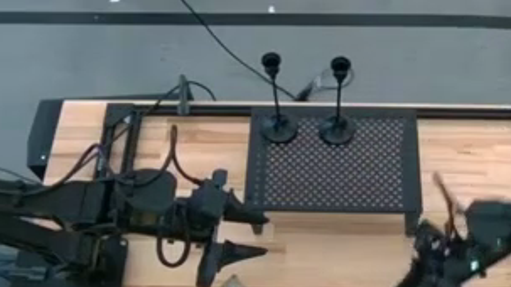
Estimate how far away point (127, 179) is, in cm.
68.5
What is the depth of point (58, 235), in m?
0.891
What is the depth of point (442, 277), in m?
0.740
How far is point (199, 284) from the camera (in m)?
0.748
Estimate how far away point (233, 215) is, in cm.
83.2
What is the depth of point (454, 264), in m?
0.782
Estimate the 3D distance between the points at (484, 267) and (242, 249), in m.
0.356
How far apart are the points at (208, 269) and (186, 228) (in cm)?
6.7
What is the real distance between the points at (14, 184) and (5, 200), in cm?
2.3
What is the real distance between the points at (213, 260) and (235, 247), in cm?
4.7
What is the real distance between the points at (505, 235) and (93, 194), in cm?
55.7
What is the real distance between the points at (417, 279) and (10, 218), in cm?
63.9
